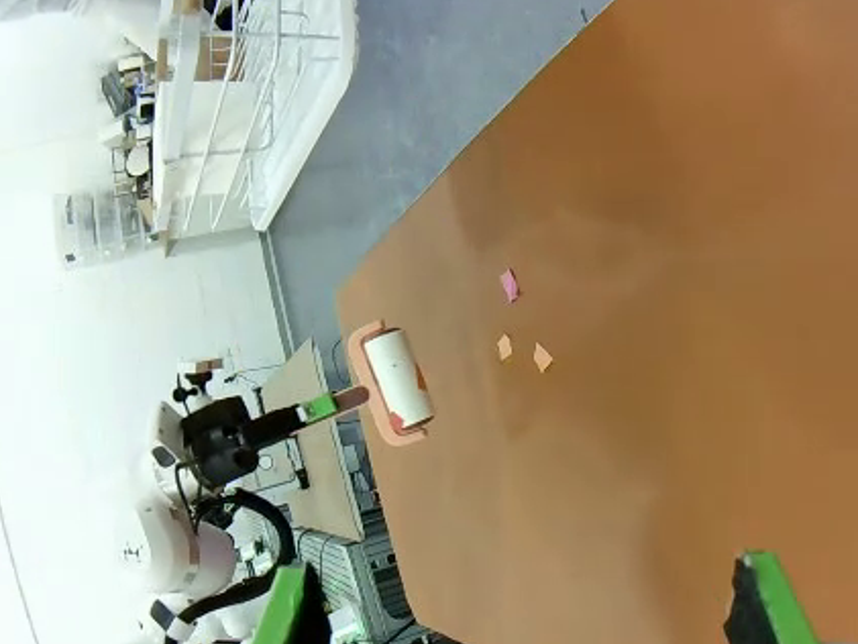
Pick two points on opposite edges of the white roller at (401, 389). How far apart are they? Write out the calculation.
Actual size ~ 10.4 cm
Edge pixels: (382, 335), (415, 425)
Size in pixels = sqrt((415 - 382)**2 + (425 - 335)**2) = 96 px
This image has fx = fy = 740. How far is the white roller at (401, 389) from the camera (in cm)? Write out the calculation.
Depth = focal length * actual size / size in pixels = 740 * 10.4 / 96 = 80.2 cm
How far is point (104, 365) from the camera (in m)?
3.424
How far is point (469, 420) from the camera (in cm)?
91.2
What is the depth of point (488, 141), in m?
0.748
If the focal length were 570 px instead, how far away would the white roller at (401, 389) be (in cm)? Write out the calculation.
Depth = focal length * actual size / size in pixels = 570 * 10.4 / 96 = 61.8 cm
